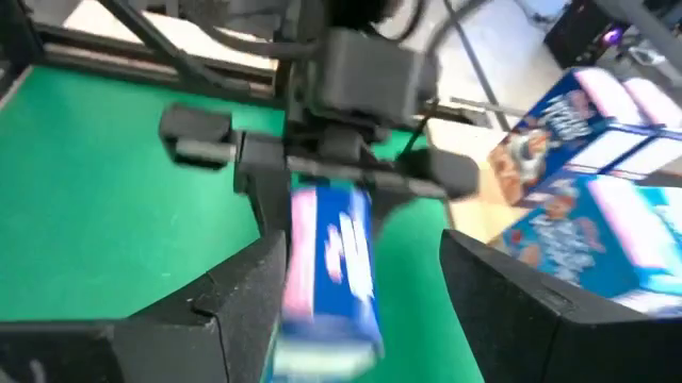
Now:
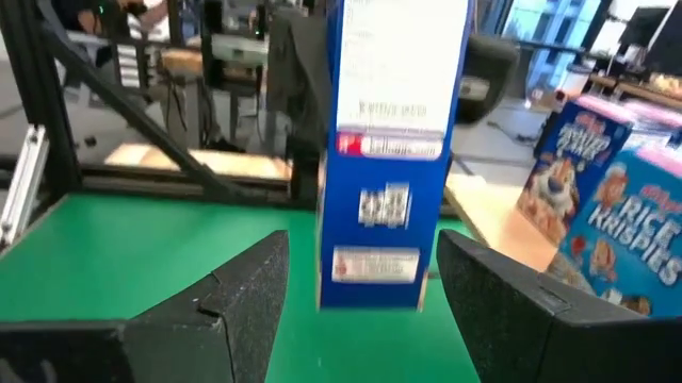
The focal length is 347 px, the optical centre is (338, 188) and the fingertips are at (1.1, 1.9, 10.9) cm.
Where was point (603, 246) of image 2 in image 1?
[533, 249]
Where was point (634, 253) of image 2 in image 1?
[550, 263]
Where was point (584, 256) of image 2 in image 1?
[516, 248]
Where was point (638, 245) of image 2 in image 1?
[558, 260]
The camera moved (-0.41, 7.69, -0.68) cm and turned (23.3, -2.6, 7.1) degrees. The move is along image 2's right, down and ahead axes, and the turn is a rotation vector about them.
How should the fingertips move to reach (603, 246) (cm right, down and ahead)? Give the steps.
In image 1: (533, 249)
Lens distortion: small
Corrected for the turn = (533, 249) rotated by (-23.3, 2.6, -7.1) degrees = (606, 387)
Disparity in y = 387 - 246 = 141 px
Pixels from centre = 387 - 188 = 199 px
Depth = (focal length · move down - pixels from centre · move ahead) / disparity = (347 · 7.69 - 199 · (-0.68)) / 141 = (2668.43 - (-135.32)) / 141 = 2803.75 / 141 = 19.9 cm
Right of the camera ≈ 15.4 cm
Down from the camera ≈ 3.4 cm
Offset = (right, down, depth) - fingertips = (15.4, 3.4, 19.9) - (1.1, 1.9, 10.9) = (14.3, 1.5, 9.0) cm
Between the fingers? no
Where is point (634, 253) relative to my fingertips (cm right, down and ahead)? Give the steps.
In image 1: (550, 263)
Lens distortion: small
Corrected for the turn = (550, 263) rotated by (-23.3, 2.6, -7.1) degrees = (634, 404)
Disparity in y = 404 - 253 = 151 px
Pixels from centre = 404 - 188 = 216 px
Depth = (focal length · move down - pixels from centre · move ahead) / disparity = (347 · 7.69 - 216 · (-0.68)) / 151 = (2668.43 - (-146.88)) / 151 = 2815.31 / 151 = 18.6 cm
Right of the camera ≈ 16.1 cm
Down from the camera ≈ 3.6 cm
Offset = (right, down, depth) - fingertips = (16.1, 3.6, 18.6) - (1.1, 1.9, 10.9) = (15.0, 1.7, 7.7) cm
Between the fingers? no
